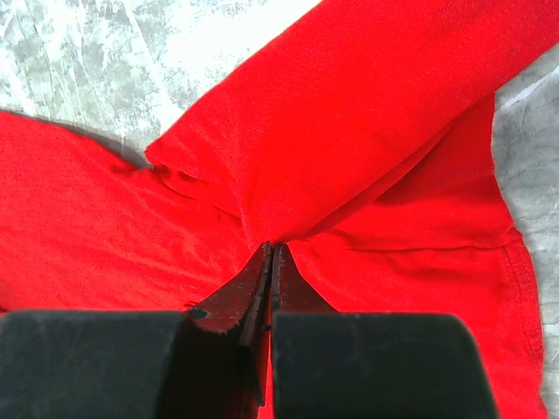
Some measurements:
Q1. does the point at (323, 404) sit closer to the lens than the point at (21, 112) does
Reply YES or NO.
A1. YES

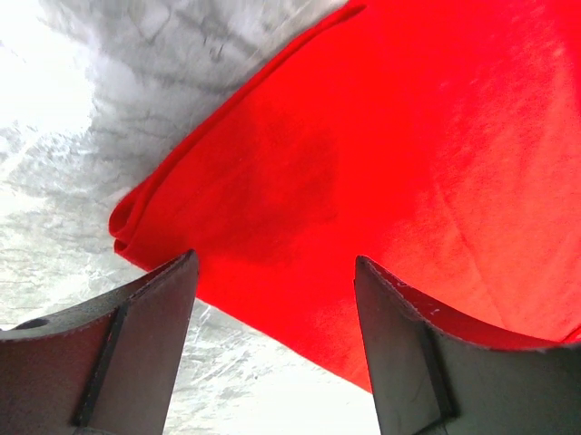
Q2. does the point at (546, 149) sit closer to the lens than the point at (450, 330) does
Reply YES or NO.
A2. NO

